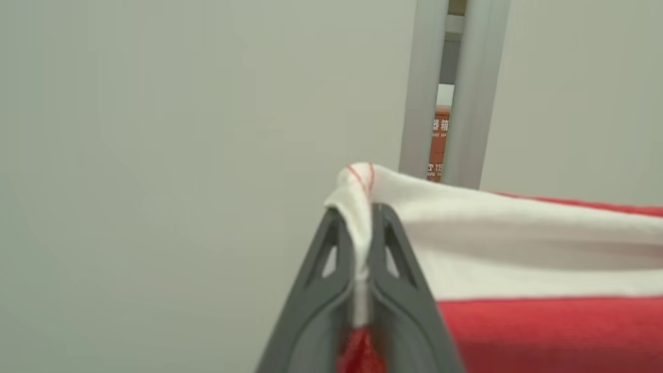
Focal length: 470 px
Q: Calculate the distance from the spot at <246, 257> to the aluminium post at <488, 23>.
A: roughly 31.6 cm
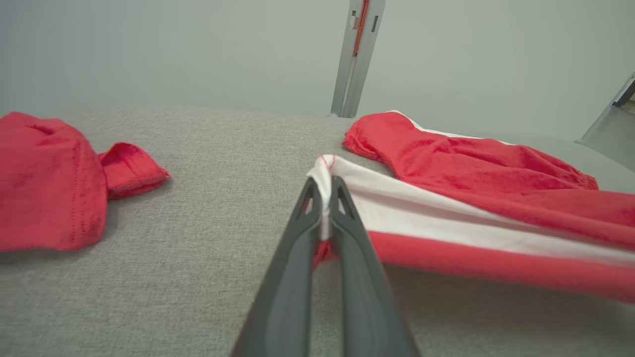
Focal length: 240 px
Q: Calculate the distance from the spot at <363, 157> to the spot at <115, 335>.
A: roughly 25.8 cm
